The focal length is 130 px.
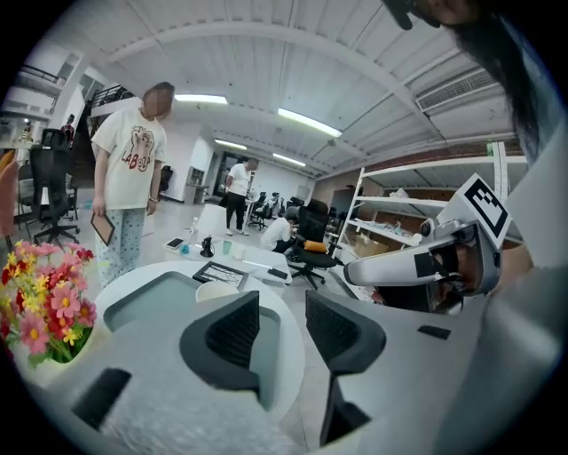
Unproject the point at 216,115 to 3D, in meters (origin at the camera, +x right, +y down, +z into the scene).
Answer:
(-1.915, -3.167, 2.899)

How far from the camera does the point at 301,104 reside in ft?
6.618

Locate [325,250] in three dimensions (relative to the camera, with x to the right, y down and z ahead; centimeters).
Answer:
(58.6, 32.9, 183.8)

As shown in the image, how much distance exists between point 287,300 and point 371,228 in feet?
4.549

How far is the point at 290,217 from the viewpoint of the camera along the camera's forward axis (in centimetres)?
242.9

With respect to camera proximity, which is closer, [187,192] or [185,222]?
[185,222]

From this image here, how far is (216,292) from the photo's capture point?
220mm

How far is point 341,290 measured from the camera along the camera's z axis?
182.9 centimetres

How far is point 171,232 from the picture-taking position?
6.259 ft

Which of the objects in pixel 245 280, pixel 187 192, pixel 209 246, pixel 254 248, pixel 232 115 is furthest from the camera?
pixel 187 192

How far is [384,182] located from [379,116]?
1153 millimetres

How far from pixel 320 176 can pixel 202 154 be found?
15.356ft

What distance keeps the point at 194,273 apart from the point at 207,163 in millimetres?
5805

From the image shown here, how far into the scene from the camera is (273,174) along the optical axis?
5.307 meters

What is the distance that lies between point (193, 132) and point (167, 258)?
4598mm

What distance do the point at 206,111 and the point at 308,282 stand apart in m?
4.770

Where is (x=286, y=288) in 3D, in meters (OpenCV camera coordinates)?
(0.028, 0.737, 1.523)

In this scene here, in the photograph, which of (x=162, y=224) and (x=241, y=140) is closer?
(x=162, y=224)

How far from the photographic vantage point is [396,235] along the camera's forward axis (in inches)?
47.36

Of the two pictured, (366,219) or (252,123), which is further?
(252,123)

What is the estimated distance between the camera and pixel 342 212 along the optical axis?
2.992 meters

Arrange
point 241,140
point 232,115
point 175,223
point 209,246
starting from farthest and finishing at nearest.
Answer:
1. point 241,140
2. point 232,115
3. point 175,223
4. point 209,246

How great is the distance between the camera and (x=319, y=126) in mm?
2045
